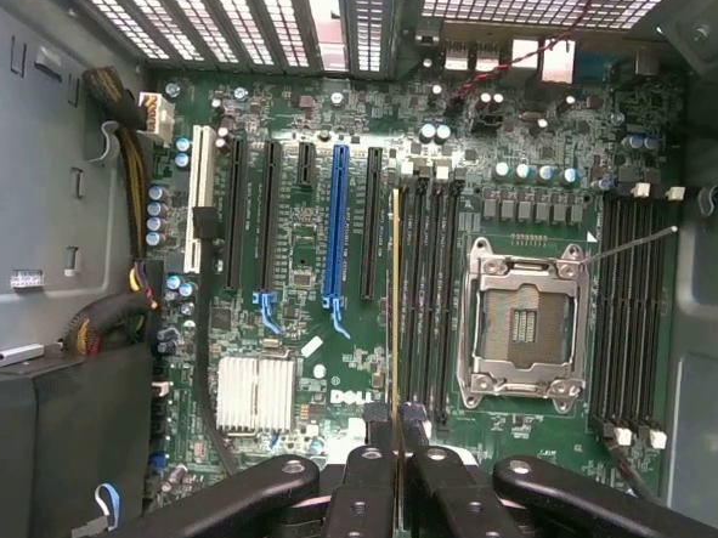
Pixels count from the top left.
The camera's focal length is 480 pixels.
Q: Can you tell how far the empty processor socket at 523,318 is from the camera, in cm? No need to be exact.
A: I'd say 28 cm.
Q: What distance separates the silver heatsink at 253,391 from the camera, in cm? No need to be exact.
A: Its depth is about 28 cm.
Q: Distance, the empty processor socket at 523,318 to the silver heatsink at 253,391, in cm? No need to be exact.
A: It's about 17 cm.
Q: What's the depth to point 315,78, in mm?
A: I'd say 290 mm.
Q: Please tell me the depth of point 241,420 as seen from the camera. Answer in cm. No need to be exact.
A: Looks like 28 cm.
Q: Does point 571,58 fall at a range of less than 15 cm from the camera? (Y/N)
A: N
